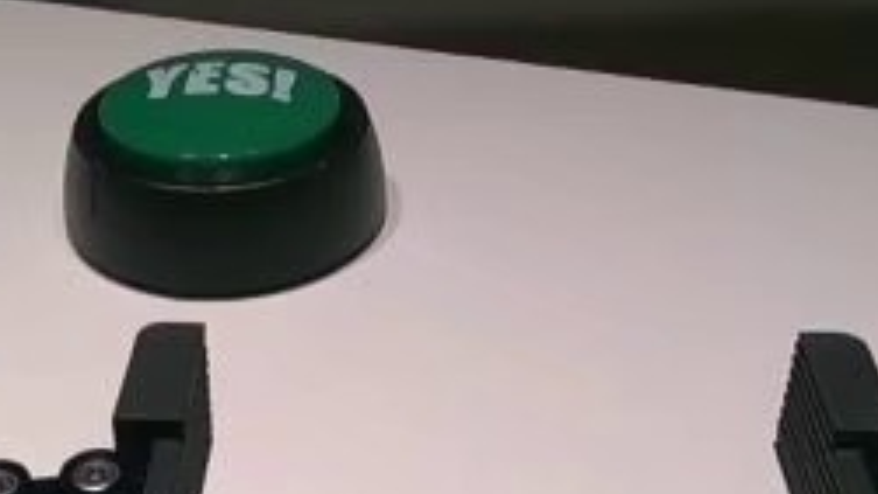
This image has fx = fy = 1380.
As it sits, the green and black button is 4.3 cm tall.
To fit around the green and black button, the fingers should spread 8.3 cm.
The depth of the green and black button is 34.5 cm.
